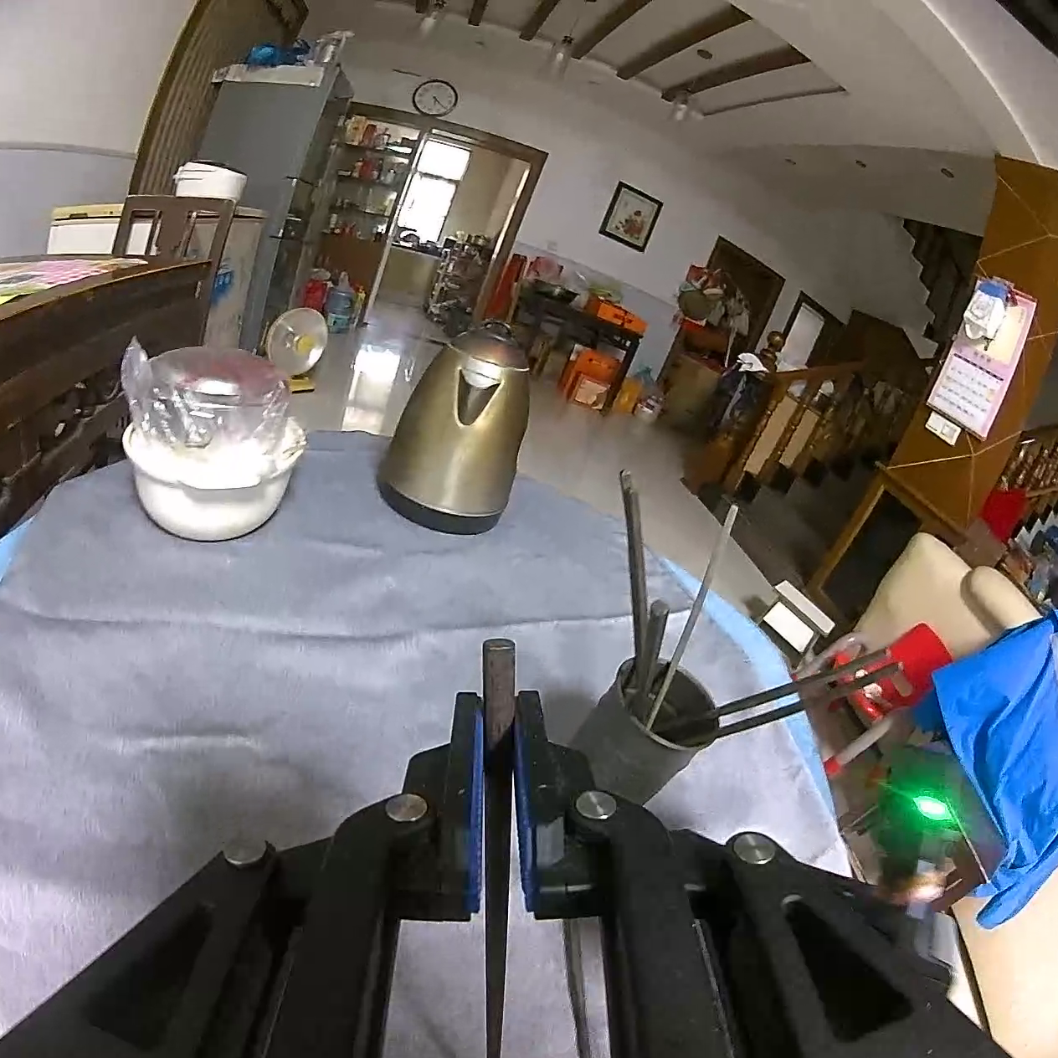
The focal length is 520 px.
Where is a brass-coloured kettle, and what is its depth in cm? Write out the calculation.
Position in the image: (455, 436)
Edges: (404, 407), (523, 441)
Apparent size = sqrt((523 - 404)^2 + (441 - 407)^2) = 124 px
Physical size ≈ 13.6 cm
Depth = focal length * physical size / apparent size = 520 * 13.6 / 124 = 57.0 cm
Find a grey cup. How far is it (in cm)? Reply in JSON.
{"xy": [637, 746], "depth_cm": 29.3}
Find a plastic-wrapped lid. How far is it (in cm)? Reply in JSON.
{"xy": [213, 397], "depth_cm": 35.5}
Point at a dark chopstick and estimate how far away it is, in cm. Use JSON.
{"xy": [499, 670], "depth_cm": 12.2}
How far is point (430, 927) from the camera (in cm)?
24.1
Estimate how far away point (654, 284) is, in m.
4.097
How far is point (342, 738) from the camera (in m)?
0.328
